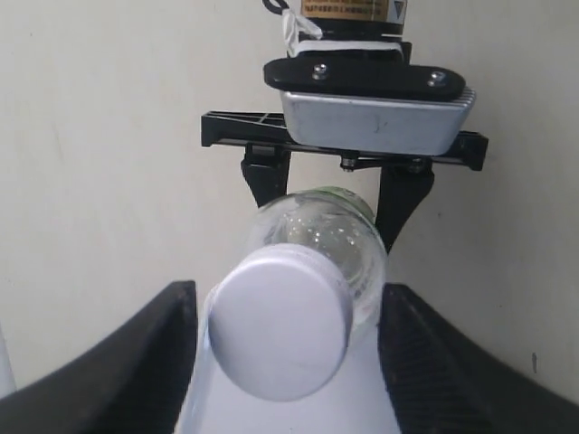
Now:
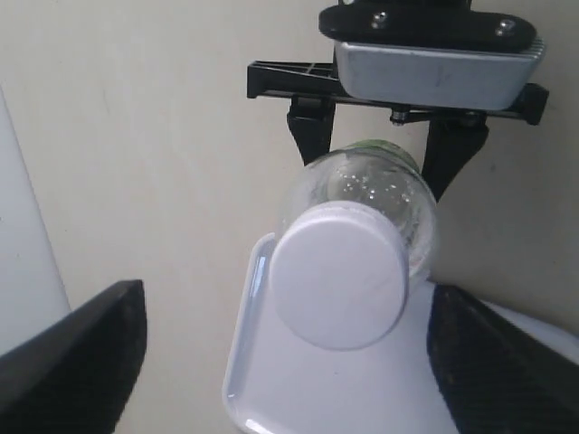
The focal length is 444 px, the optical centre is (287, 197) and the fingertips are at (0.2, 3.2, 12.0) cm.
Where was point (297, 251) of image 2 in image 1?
[237, 296]
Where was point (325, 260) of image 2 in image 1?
[266, 304]
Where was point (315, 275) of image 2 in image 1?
[255, 319]
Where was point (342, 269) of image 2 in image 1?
[283, 312]
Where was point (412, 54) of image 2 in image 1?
[351, 103]
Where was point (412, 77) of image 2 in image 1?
[352, 124]
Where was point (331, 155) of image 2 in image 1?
[281, 200]
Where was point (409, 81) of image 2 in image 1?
[349, 128]
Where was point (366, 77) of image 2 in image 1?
[310, 124]
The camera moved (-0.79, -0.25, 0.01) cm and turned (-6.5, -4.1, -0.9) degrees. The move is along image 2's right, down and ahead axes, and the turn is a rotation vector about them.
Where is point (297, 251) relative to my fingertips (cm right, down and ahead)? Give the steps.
In image 1: (237, 296)
Lens distortion: small
Corrected for the turn = (237, 296) rotated by (6.5, 4.1, 0.9) degrees = (269, 243)
Disparity in x = 269 − 297 = -28 px
Pixels from centre = 269 − 287 = -18 px
Depth = (focal length × move right − pixels from centre × move ahead) ÷ disparity = (444 × (-0.79) − (-18) × 0.01) ÷ (-28) = (-350.76 − (-0.18)) ÷ (-28) = -350.58 ÷ (-28) = 12.5 cm
Right of the camera = (x − centre x) × depth ÷ focal length = (297 − 287) × 12.5 ÷ 444 = 0.3 cm
Down from the camera = (y − centre y) × depth ÷ focal length = (251 − 197) × 12.5 ÷ 444 = 1.5 cm
From the fingertips = (right, down, depth) − fingertips = (0.3, 1.5, 12.5) − (0.2, 3.2, 12.0) = (0.1, -1.7, 0.5) cm
Is that point where the fingertips would close? maybe
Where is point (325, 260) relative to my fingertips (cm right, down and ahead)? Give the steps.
In image 1: (266, 304)
Lens distortion: small
Corrected for the turn = (266, 304) rotated by (6.5, 4.1, 0.9) degrees = (297, 252)
Disparity in x = 297 − 325 = -28 px
Pixels from centre = 297 − 287 = 10 px
Depth = (focal length × move right − pixels from centre × move ahead) ÷ disparity = (444 × (-0.79) − 10 × 0.01) ÷ (-28) = (-350.76 − 0.1) ÷ (-28) = -350.86 ÷ (-28) = 12.5 cm
Right of the camera = (x − centre x) × depth ÷ focal length = (325 − 287) × 12.5 ÷ 444 = 1.1 cm
Down from the camera = (y − centre y) × depth ÷ focal length = (260 − 197) × 12.5 ÷ 444 = 1.8 cm
From the fingertips = (right, down, depth) − fingertips = (1.1, 1.8, 12.5) − (0.2, 3.2, 12.0) = (0.9, -1.4, 0.5) cm
Is that point where the fingertips would close? maybe
